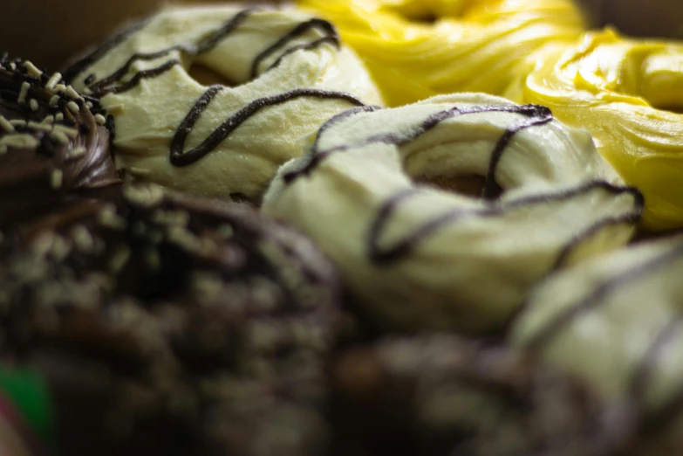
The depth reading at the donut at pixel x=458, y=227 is 8.5 inches.
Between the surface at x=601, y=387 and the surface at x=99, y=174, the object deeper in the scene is the surface at x=99, y=174.
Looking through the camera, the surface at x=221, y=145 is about 11.0 inches away.
